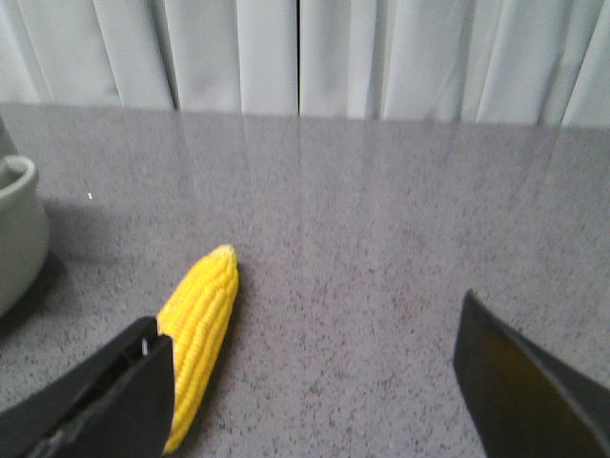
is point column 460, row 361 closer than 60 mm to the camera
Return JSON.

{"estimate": false}

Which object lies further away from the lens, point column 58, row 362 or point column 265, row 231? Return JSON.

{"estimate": "point column 265, row 231"}

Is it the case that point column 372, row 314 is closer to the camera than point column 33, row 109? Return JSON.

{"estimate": true}

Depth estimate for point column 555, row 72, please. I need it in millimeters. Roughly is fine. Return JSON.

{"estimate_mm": 664}

